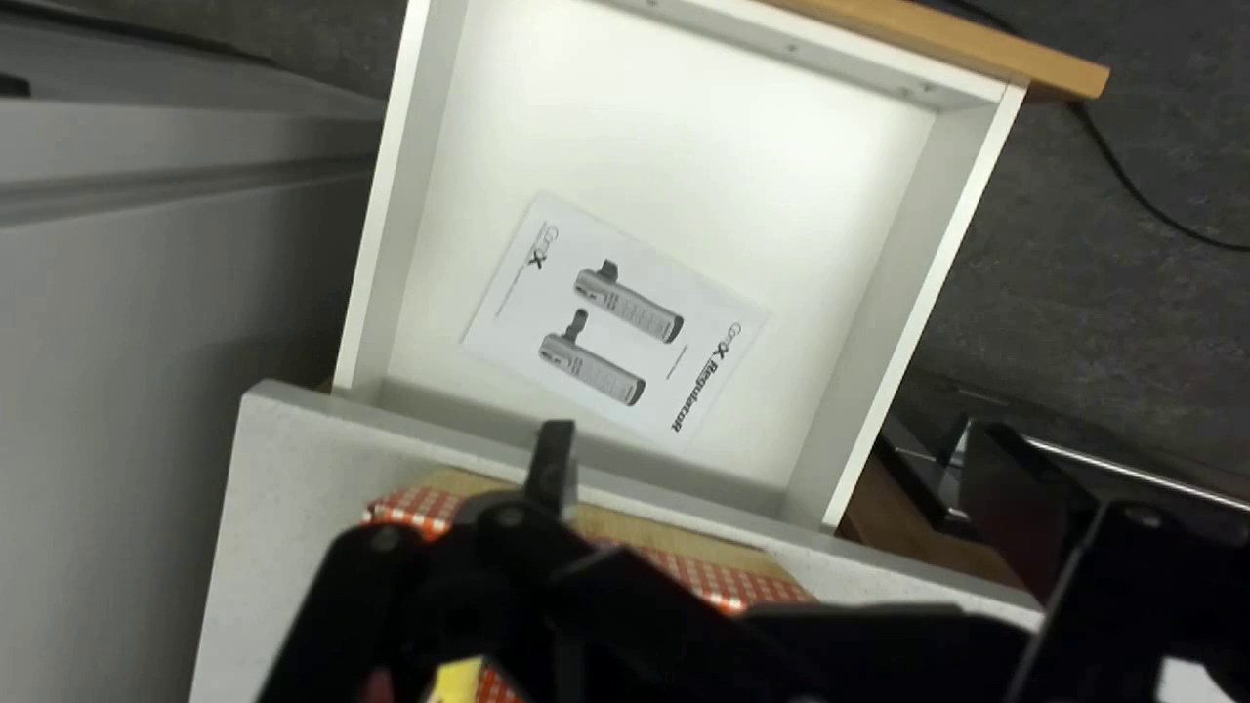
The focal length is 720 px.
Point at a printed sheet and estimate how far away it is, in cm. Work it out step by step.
Location: (614, 323)
Opposite edges: (497, 265), (723, 385)
Span in the image = √((723 − 497)² + (385 − 265)²) = 256 px
True span ≈ 21.7 cm
Distance from the camera = focal length × true span / span in the image = 720 × 21.7 / 256 = 61.0 cm
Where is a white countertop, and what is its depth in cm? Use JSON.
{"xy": [283, 469], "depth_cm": 46.4}
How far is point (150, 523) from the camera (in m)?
0.533
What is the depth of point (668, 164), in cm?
57.0
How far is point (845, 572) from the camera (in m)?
0.481
